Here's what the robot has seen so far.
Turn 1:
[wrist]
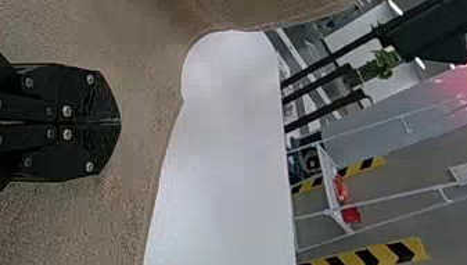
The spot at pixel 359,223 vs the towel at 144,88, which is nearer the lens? the towel at 144,88
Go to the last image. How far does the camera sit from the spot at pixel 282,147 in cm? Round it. about 50 cm
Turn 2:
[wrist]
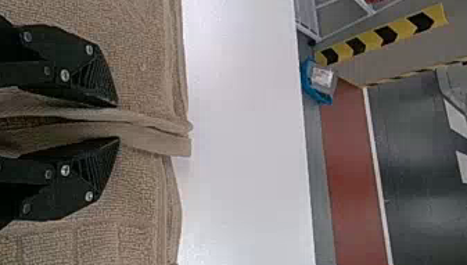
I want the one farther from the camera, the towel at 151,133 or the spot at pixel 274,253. the spot at pixel 274,253
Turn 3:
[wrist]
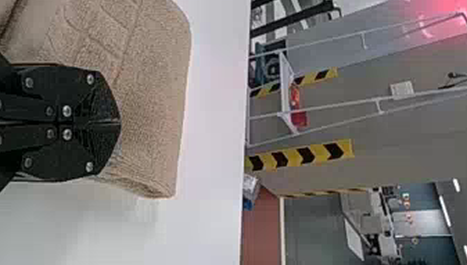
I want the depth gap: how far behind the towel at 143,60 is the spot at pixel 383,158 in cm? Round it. about 184 cm
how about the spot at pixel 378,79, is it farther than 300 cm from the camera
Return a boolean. false
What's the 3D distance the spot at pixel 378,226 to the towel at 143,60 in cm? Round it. about 848 cm
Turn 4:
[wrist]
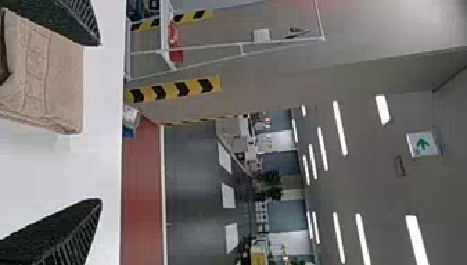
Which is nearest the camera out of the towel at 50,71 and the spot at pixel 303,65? the towel at 50,71
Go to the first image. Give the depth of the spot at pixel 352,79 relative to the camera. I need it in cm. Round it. about 1015 cm
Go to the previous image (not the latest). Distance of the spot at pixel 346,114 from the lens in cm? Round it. about 207 cm
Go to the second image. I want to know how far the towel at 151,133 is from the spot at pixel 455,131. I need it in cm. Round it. about 695 cm
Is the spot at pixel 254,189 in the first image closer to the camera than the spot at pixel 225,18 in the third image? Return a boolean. true
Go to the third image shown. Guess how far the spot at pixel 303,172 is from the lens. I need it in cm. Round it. about 234 cm
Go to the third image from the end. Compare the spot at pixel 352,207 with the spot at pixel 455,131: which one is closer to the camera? the spot at pixel 352,207
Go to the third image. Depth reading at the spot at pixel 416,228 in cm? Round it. about 1156 cm
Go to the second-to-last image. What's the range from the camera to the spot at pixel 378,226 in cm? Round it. about 754 cm
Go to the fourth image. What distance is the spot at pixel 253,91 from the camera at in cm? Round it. about 249 cm
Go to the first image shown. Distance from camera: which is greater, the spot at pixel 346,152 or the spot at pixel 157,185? the spot at pixel 346,152
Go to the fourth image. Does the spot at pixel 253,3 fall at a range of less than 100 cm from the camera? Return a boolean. false
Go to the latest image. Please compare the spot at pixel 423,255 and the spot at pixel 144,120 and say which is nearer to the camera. the spot at pixel 144,120
